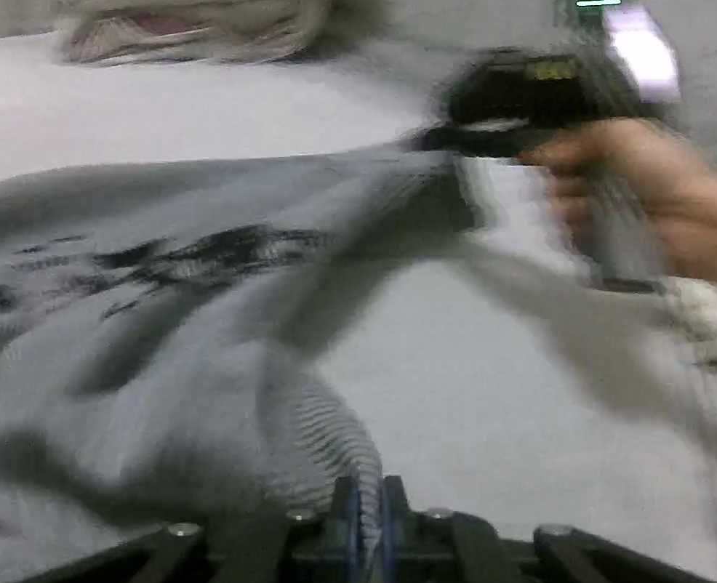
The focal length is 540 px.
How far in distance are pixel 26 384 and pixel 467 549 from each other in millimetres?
190

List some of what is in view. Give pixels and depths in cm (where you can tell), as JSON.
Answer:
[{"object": "ribbed cuff", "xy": [328, 437]}, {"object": "grey sweater", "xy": [30, 357], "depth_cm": 20.8}]

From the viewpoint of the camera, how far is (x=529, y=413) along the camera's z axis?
0.261 meters

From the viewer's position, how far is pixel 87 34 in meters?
0.762

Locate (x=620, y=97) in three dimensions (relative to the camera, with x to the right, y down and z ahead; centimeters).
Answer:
(12.1, -9.4, 22.4)

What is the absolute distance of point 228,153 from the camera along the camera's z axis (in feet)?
1.550

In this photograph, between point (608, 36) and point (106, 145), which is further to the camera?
point (106, 145)

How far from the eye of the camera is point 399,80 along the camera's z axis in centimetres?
86.2

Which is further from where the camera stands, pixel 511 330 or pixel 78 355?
pixel 511 330

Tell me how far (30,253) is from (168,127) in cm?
27.8

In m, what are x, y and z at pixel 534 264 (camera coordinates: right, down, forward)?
(0.138, -0.023, 0.412)

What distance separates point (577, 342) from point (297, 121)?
409mm

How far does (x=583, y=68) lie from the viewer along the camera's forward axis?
235 mm

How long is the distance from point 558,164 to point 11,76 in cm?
78.1

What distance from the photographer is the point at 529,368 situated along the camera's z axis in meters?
0.296

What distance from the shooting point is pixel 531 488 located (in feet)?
0.714

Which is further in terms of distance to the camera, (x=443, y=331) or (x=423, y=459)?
(x=443, y=331)

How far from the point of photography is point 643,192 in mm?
216
